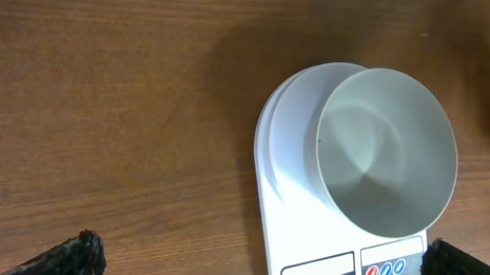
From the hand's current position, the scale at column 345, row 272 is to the right.
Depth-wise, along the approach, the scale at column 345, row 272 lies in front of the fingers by 136 mm.
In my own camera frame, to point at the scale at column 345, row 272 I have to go down.
